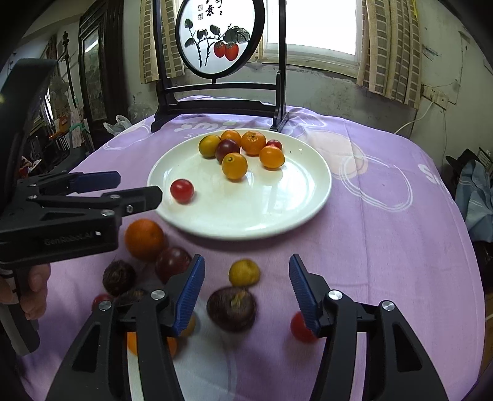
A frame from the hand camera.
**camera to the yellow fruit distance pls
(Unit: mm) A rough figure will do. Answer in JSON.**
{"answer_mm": 158}

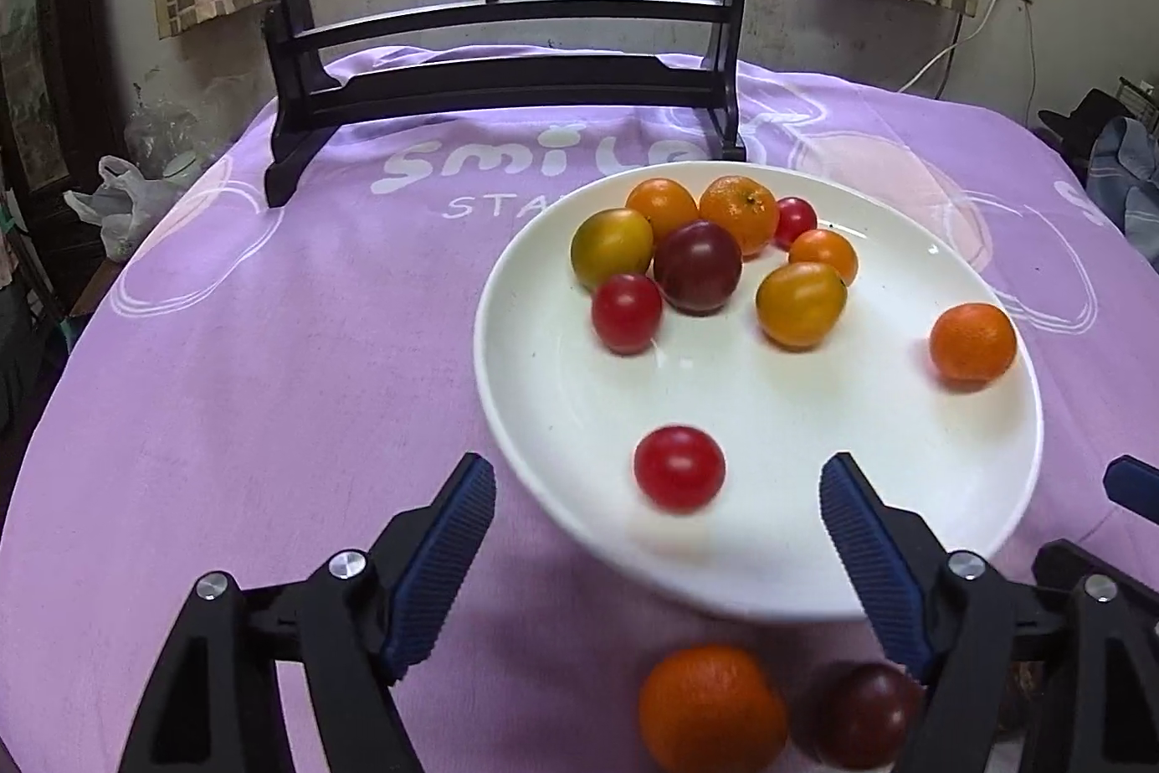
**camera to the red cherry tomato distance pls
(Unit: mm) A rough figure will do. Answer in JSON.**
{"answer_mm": 159}

